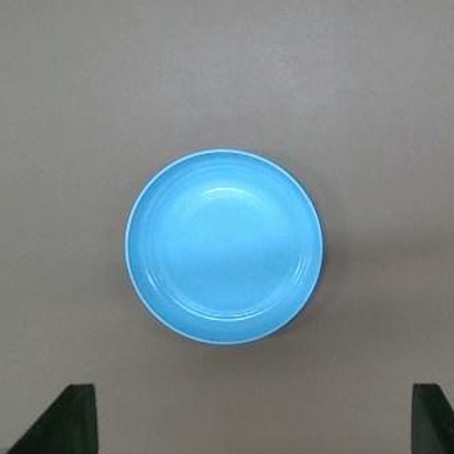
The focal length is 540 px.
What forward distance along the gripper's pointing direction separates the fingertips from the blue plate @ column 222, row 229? approx. 15 in
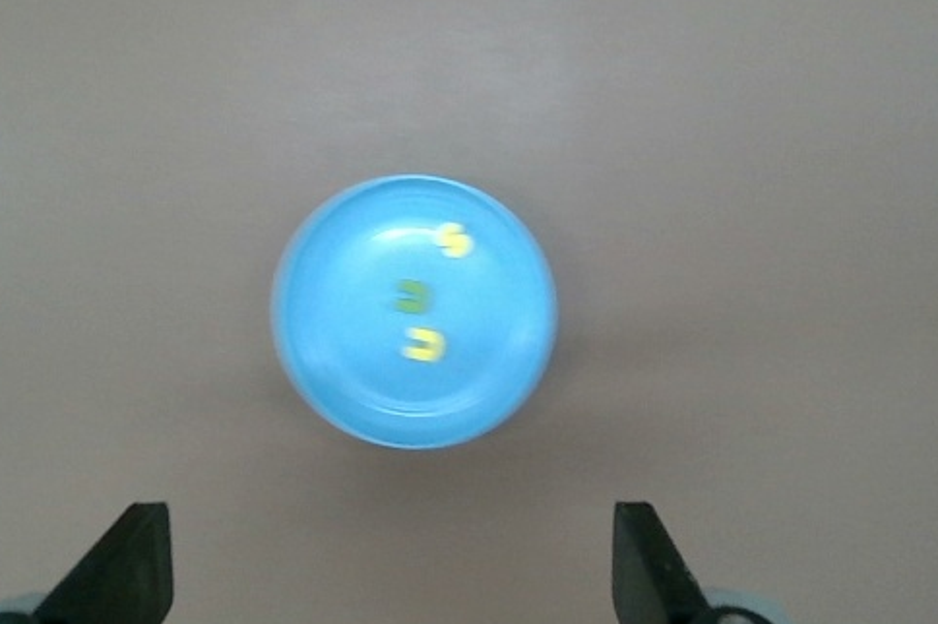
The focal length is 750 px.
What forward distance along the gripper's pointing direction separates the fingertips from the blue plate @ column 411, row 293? approx. 15 in
